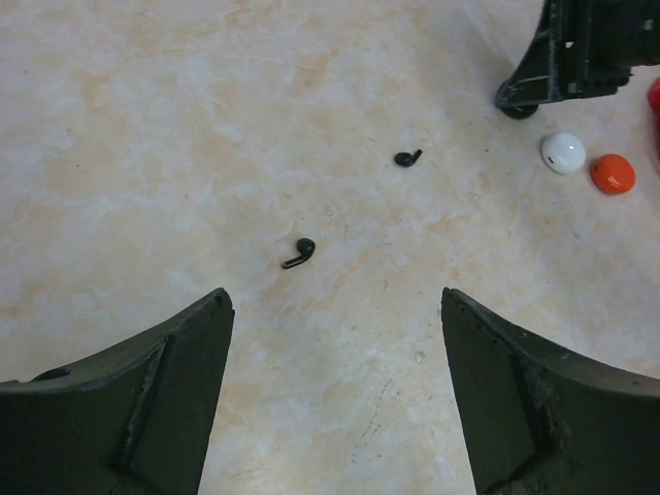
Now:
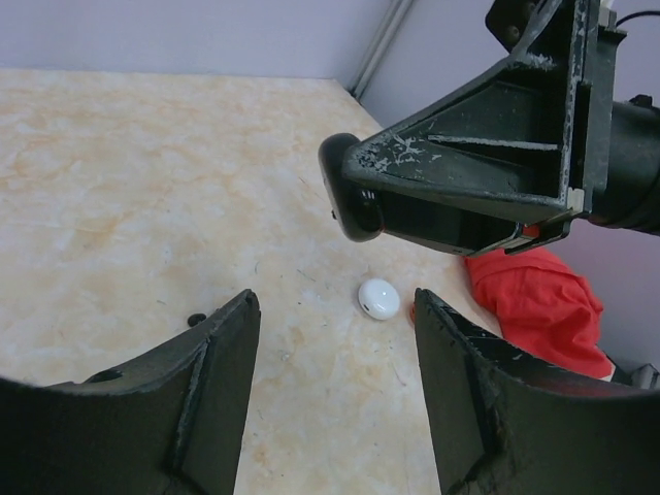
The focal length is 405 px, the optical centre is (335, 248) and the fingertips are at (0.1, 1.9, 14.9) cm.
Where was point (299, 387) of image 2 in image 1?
[486, 225]
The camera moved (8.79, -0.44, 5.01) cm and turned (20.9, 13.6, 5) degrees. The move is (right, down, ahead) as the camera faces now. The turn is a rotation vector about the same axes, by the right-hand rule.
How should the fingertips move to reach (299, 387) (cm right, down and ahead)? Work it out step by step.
In image 1: (486, 225)
Lens distortion: small
With the camera's turn undone = (486, 225) rotated by (-20.9, -13.6, -5) degrees = (391, 365)
Disparity in x = 391 − 299 = 92 px
Pixels from centre = 391 − 335 = 56 px
Depth = (focal length × move right − pixels from centre × move ahead) / disparity = (405 × 8.79 − 56 × 5.01) / 92 = (3559.95 − 280.56) / 92 = 3279.39 / 92 = 35.6 cm
Right of the camera = (x − centre x) × depth / focal length = (299 − 335) × 35.6 / 405 = -3.2 cm
Down from the camera = (y − centre y) × depth / focal length = (387 − 248) × 35.6 / 405 = 12.2 cm
Offset = (right, down, depth) − fingertips = (-3.2, 12.2, 35.6) − (0.1, 1.9, 14.9) = (-3.3, 10.3, 20.7) cm
Between the fingers? no
